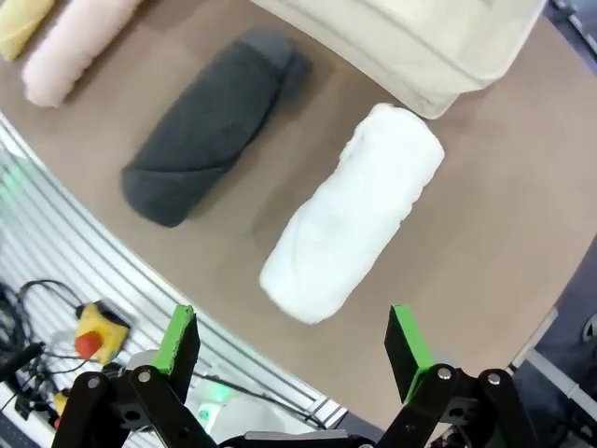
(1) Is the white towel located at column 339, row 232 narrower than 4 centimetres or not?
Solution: No
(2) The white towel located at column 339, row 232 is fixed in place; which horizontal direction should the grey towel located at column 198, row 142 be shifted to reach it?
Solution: right
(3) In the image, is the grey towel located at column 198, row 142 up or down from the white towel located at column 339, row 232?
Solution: up
